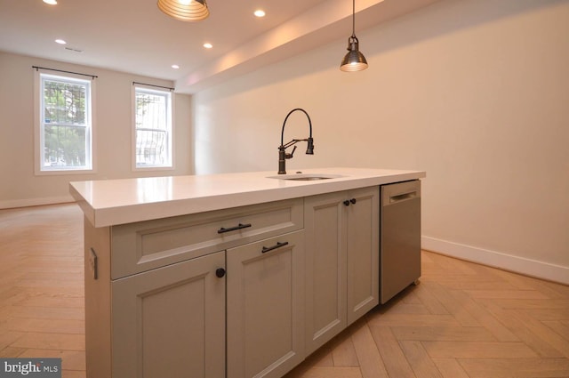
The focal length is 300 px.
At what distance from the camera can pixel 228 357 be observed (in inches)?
40.2

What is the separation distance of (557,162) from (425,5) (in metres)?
1.93

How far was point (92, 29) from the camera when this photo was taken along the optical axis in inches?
171

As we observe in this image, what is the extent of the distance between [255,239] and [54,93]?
6.70 m

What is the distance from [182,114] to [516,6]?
6.67m

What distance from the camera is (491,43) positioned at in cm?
266

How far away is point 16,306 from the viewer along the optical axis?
193cm

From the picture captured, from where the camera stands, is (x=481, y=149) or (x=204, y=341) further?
(x=481, y=149)

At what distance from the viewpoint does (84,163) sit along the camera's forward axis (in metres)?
6.18

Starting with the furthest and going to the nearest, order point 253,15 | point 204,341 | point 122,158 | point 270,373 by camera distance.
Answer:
point 122,158 → point 253,15 → point 270,373 → point 204,341

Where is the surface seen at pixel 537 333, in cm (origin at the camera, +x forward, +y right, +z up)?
(168, 143, -81)

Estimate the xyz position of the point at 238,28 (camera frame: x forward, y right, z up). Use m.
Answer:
(4.30, -0.66, 2.32)

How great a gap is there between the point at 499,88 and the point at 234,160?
4.54 metres

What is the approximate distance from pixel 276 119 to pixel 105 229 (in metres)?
4.42

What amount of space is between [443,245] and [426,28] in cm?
225

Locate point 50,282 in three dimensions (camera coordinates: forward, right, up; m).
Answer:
(2.31, -1.81, -0.72)

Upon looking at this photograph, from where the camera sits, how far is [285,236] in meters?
1.22

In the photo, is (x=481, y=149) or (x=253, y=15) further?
(x=253, y=15)

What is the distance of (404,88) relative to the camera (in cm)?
328

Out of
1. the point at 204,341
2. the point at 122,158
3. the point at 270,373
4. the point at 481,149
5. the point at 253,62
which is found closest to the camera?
the point at 204,341

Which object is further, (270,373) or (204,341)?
(270,373)

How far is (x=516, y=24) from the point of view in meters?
2.52

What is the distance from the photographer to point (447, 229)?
10.00 ft
